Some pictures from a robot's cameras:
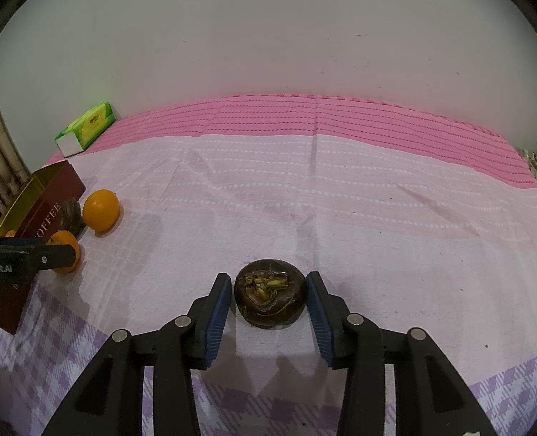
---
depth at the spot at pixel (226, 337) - 10 centimetres
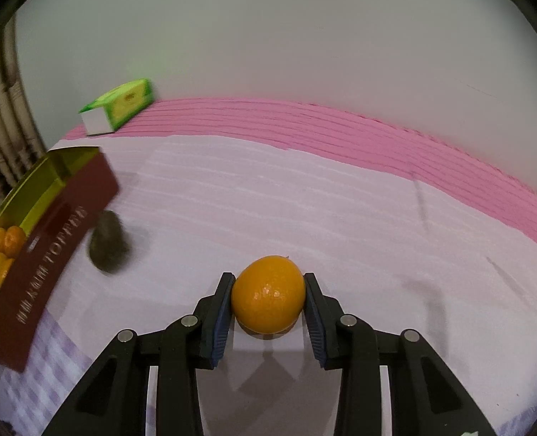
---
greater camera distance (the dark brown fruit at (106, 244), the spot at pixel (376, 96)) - The spot at pixel (376, 96)
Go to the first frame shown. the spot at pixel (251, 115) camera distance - 28 centimetres
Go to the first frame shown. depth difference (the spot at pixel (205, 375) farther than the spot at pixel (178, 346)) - 3 centimetres
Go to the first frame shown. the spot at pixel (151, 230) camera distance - 16 centimetres
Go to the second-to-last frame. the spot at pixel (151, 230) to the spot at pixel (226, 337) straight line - 11 centimetres
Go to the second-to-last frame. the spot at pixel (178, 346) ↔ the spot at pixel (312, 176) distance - 16 centimetres
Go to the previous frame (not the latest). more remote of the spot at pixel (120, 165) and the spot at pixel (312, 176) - The spot at pixel (120, 165)
